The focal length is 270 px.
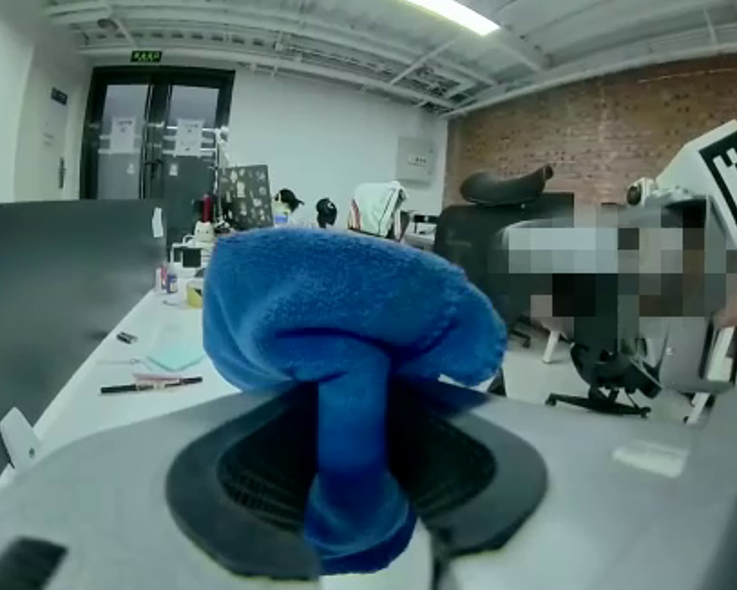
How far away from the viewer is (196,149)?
8.439 ft

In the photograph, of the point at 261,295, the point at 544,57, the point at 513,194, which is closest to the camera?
the point at 261,295

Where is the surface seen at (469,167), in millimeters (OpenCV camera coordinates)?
(1442, -1724, 3442)

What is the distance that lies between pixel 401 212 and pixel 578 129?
2.070m

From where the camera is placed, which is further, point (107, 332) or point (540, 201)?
point (540, 201)

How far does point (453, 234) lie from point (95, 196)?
3815 millimetres

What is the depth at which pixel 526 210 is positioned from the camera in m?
0.774

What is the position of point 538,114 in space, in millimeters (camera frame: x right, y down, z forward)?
(1954, -1907, 2398)

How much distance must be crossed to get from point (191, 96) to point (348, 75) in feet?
6.430

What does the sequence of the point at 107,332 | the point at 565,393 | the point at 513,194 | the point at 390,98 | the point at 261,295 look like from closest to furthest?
the point at 261,295, the point at 107,332, the point at 513,194, the point at 565,393, the point at 390,98

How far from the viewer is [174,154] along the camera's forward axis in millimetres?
2479

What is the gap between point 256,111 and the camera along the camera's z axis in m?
2.681

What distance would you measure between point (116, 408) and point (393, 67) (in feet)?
12.419

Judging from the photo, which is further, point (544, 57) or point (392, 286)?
point (544, 57)

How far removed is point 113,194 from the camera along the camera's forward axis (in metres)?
2.283

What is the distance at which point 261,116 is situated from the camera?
2734mm

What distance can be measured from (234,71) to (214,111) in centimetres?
57.4

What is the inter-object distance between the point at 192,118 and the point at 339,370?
147.82 inches

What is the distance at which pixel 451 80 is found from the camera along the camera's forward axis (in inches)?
112.74

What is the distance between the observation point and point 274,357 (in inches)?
3.20

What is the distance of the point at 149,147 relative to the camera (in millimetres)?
2309

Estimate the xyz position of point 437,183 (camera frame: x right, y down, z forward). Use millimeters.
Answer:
(1089, -1688, 3951)

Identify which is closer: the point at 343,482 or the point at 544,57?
the point at 343,482
